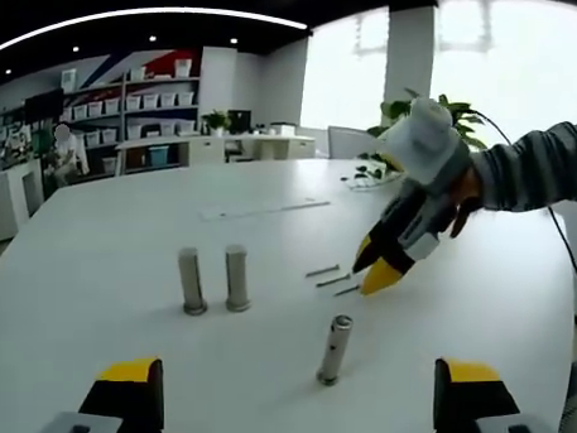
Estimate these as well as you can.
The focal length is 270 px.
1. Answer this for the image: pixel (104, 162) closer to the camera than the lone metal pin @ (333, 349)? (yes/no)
no
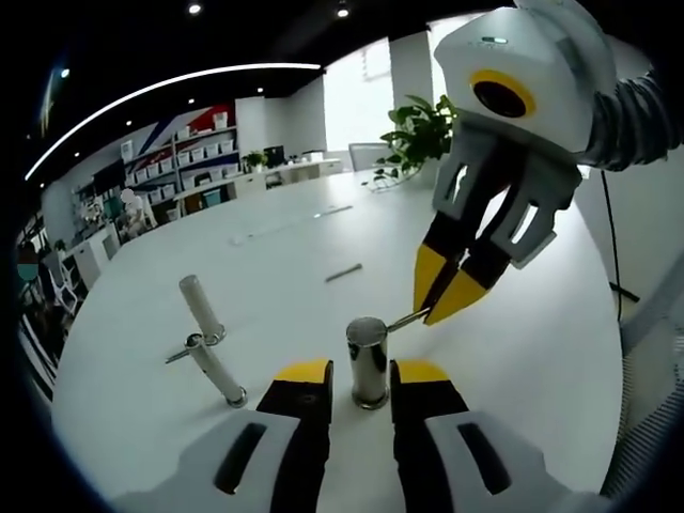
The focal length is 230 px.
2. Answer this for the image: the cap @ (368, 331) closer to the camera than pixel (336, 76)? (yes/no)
yes
